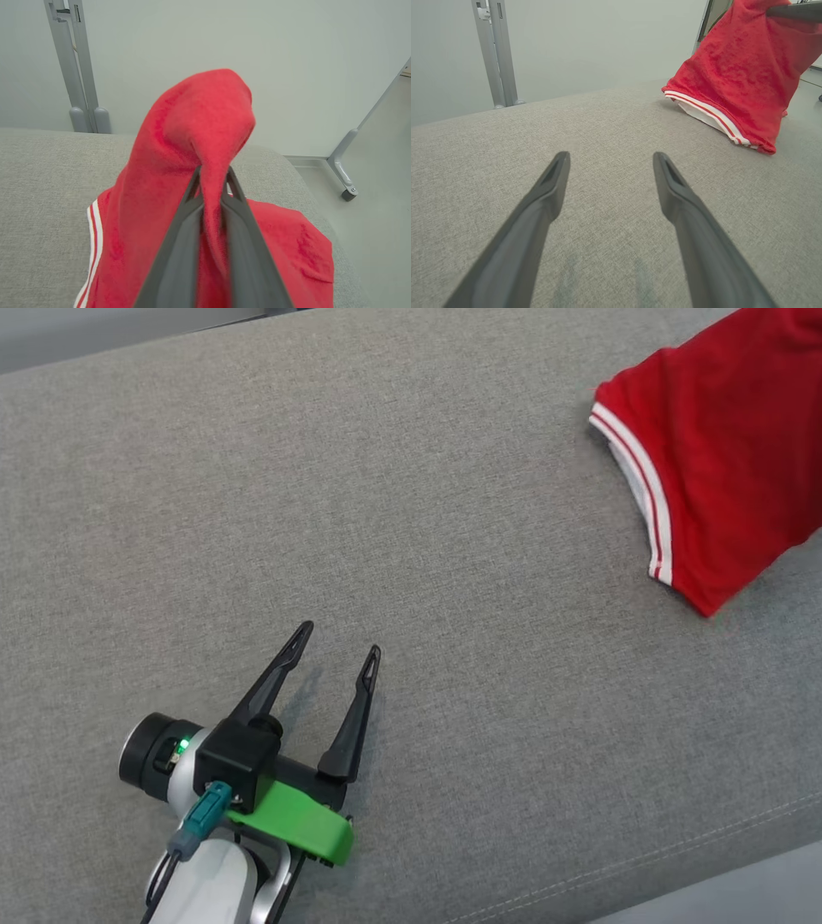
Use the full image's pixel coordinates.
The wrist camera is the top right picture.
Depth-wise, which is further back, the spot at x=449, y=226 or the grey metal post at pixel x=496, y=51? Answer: the grey metal post at pixel x=496, y=51
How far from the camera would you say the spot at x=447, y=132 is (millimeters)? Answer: 253 millimeters
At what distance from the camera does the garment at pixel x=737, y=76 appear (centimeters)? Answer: 32.4 centimeters
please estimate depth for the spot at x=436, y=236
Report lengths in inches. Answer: 5.6 inches
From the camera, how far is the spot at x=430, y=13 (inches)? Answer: 16.0 inches
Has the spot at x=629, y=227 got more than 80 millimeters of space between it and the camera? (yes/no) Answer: yes
